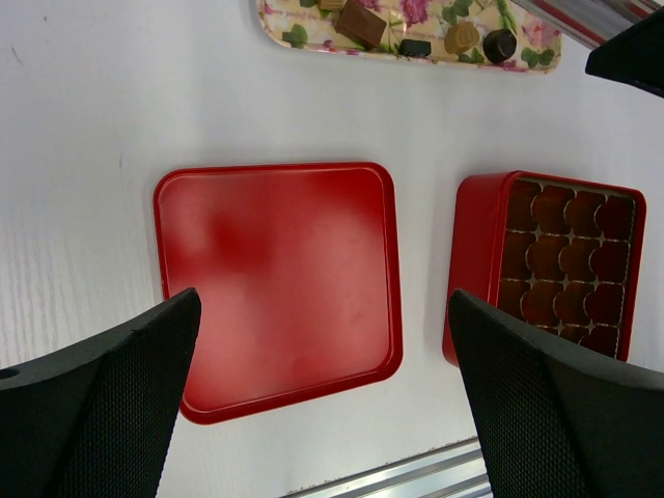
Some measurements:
| range point <474, 50> to point <496, 155> (centimetres) | 9.7 |
| more distant: point <129, 443> or point <573, 187> | point <573, 187> |
| point <260, 100> distance from lens (centimetres) | 29.9 |
